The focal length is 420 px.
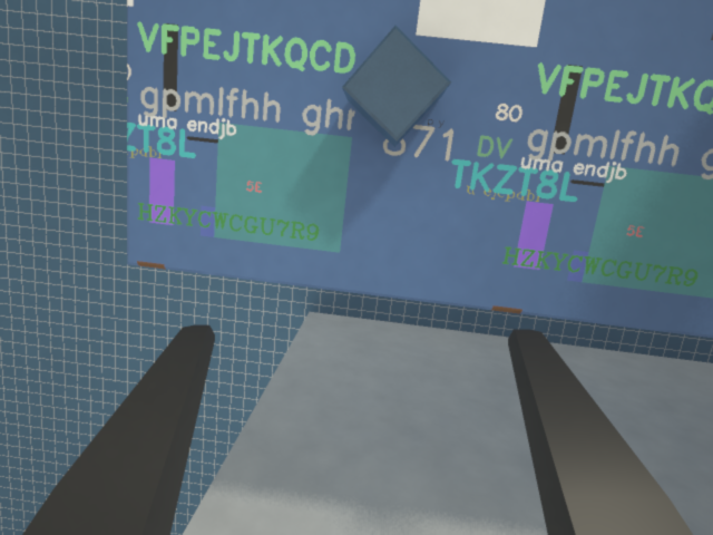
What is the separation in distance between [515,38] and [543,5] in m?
0.018

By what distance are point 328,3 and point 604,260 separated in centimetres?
18.7

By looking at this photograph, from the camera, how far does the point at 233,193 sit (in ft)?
0.718

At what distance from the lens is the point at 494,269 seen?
0.218 metres

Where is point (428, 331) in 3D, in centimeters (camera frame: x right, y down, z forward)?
(17.6, 15.7, 101.9)

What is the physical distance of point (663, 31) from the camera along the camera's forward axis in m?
0.192

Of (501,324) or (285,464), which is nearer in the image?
(285,464)

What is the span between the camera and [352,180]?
0.214 m

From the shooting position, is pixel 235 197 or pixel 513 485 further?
pixel 513 485

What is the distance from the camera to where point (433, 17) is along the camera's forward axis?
19.6 centimetres

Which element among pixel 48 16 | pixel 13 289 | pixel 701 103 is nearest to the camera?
pixel 701 103

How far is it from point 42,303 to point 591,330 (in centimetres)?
142.0

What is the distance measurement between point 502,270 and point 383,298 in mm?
830

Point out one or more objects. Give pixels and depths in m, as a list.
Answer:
- cube [396, 86]: 0.173 m

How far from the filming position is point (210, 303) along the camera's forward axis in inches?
42.39

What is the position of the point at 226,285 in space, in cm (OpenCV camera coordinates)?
(-33.3, 4.7, 106.4)

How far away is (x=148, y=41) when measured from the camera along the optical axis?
0.677 feet

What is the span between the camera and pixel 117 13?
0.950 metres
